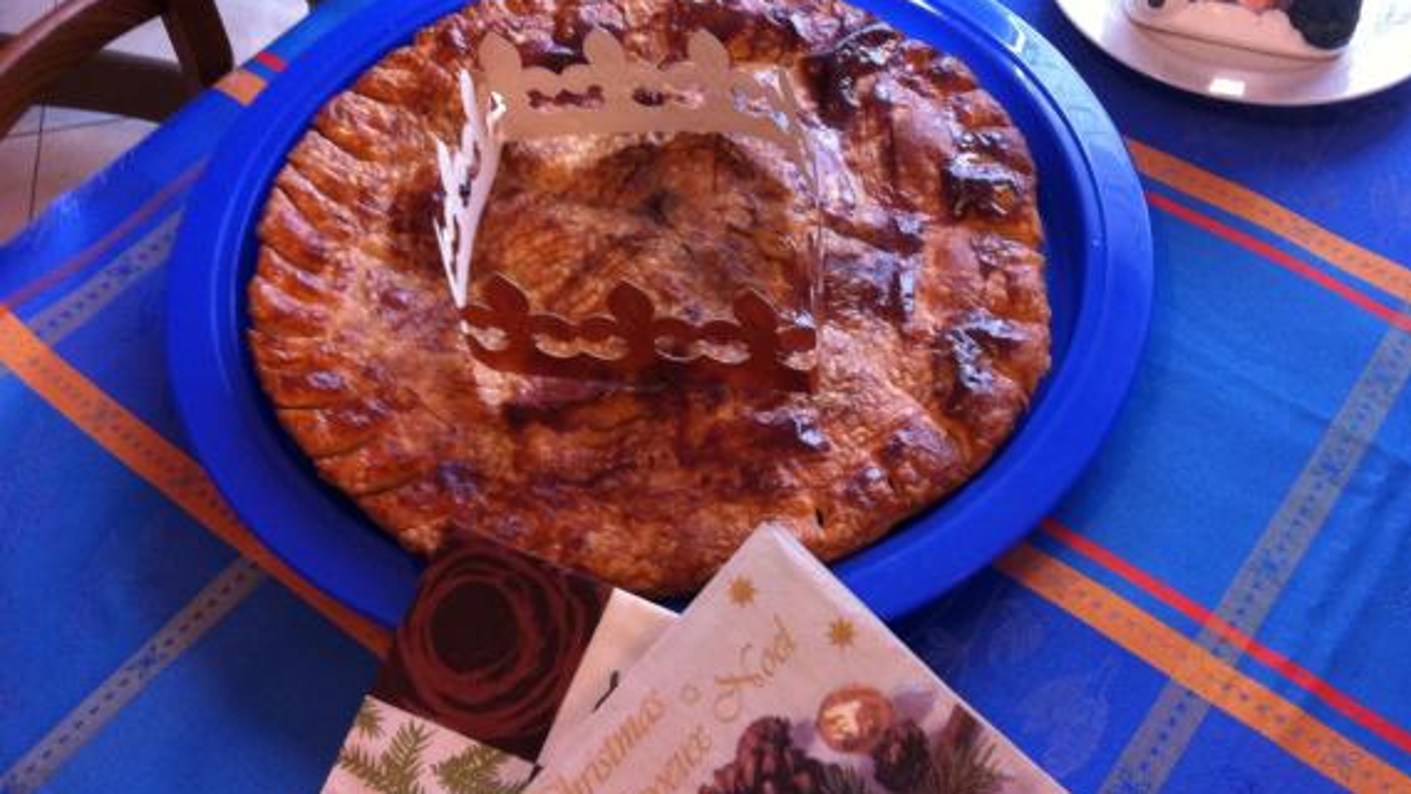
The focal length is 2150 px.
the white ceramic plate at x=1228, y=73 camera range: 35.0 inches.
the paper crown at x=628, y=303 camera range: 29.2 inches.
the spot at pixel x=487, y=457 camera range: 29.8 inches.
the golden baked pastry at x=680, y=244 camera range: 31.9 inches.
the spot at pixel x=127, y=383 camera range: 31.4 inches.
